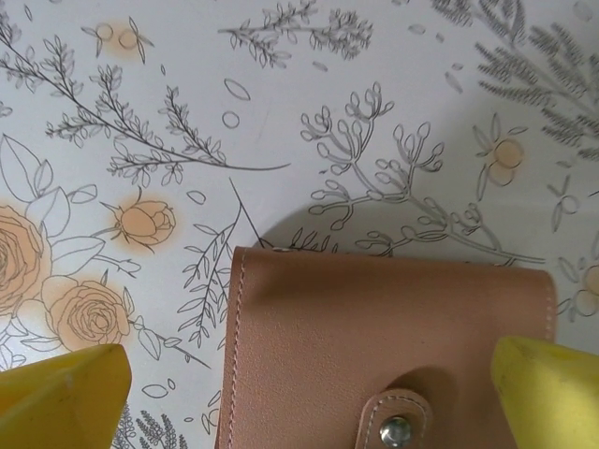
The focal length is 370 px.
farther target (the card holder at <374, 327>, the surface at <196, 258>) = The surface at <196, 258>
the surface at <103, 276> z-depth = 130 mm
3D dist the surface at <133, 78> to the card holder at <374, 327> = 121 mm
the surface at <331, 122> depth (from camera) = 133 mm
